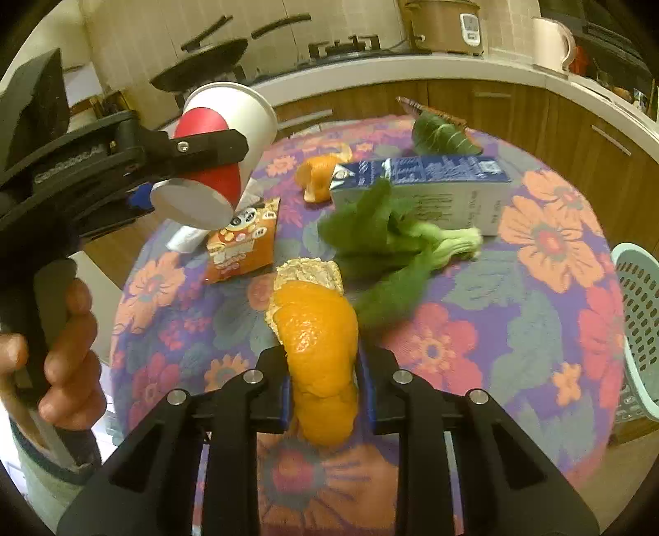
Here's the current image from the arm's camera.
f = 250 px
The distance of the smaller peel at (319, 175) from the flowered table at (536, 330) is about 220 mm.
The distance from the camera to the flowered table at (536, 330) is 120 mm.
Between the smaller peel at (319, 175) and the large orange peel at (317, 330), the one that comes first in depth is the large orange peel.
